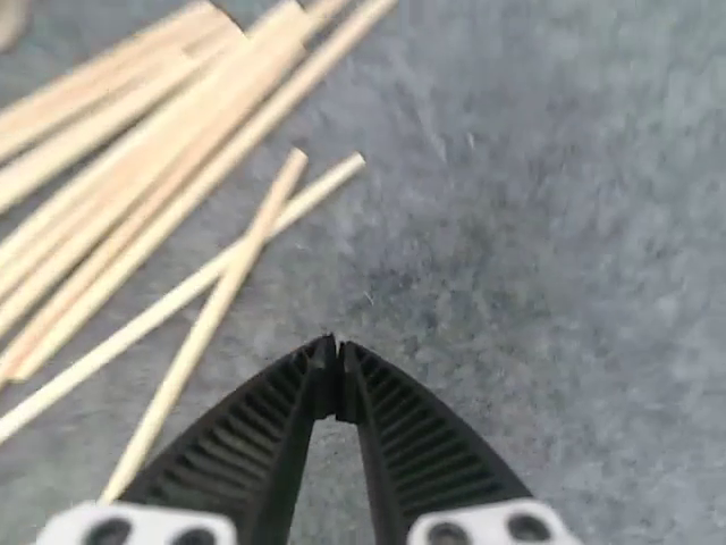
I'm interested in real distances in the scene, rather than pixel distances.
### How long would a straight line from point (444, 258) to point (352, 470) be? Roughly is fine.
8 centimetres

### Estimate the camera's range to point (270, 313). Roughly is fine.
17 centimetres

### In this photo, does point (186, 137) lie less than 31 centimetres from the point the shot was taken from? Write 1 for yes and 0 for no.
1

